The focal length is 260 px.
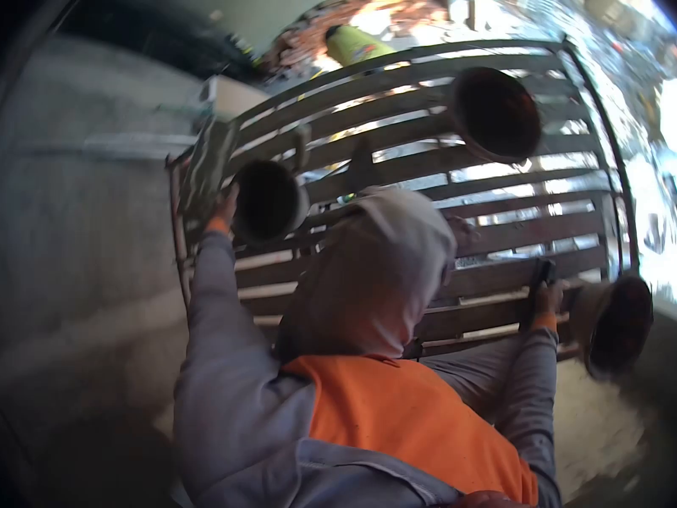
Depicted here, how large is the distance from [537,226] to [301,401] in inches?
27.26

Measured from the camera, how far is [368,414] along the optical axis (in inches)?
7.25

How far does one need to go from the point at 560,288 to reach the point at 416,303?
1.654 feet

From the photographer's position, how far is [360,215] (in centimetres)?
24.3

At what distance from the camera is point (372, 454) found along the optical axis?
141mm

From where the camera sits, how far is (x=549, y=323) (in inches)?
15.11

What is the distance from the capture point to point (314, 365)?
0.234 meters

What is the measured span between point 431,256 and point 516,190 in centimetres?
53.9

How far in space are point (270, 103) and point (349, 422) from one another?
954 millimetres

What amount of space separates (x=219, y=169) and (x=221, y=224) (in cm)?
46.5

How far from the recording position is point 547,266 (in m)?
0.505

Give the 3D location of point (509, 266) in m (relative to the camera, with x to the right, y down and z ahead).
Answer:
(0.443, 0.029, 0.571)

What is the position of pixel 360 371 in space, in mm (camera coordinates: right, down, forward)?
(21, 114, 235)

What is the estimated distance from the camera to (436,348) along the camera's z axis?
0.649 metres

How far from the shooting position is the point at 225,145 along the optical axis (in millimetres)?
846

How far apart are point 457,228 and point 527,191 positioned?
23.5 cm

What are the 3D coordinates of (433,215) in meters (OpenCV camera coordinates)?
(0.091, -0.037, 0.238)

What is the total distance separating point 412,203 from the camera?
0.238 m
